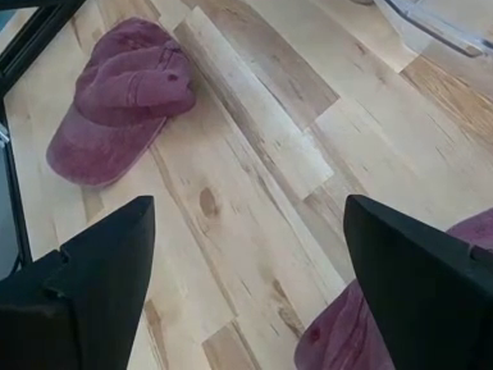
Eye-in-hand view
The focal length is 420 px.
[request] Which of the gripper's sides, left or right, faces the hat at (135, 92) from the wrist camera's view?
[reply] left
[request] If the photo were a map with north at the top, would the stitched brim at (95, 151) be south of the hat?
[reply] yes
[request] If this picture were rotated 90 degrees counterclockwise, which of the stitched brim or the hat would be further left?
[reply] the hat
